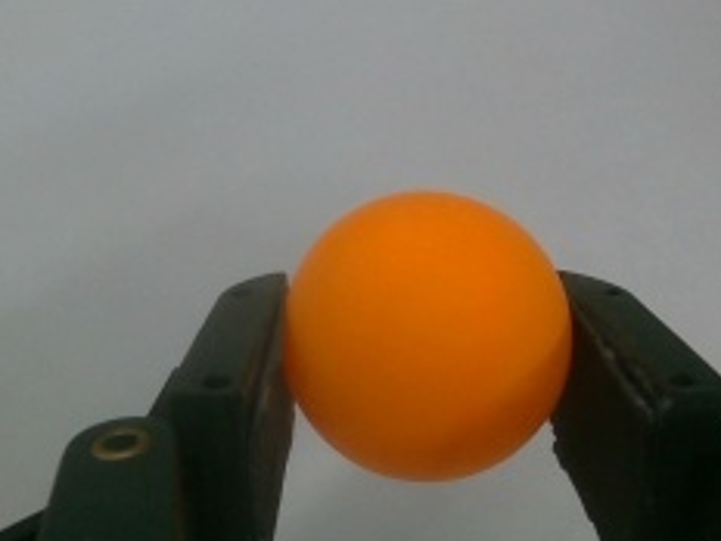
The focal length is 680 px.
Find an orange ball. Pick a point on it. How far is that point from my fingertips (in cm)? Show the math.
Where the fingertips would meet: at (412, 331), depth ≈ 11.4 cm
Orange ball: at (430, 328), depth ≈ 6.9 cm
Forward = object depth − fingertip depth = 6.9 − 11.4 = -4.5 cm
Right of the fingertips ≈ -0.2 cm
Down from the fingertips ≈ -0.3 cm
Distance = √(forward² + right² + down²) = √((-4.5)² + (-0.2)² + (-0.3)²) = 4.5 cm
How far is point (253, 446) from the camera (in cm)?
7.4
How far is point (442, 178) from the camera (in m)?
0.237
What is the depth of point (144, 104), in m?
0.227
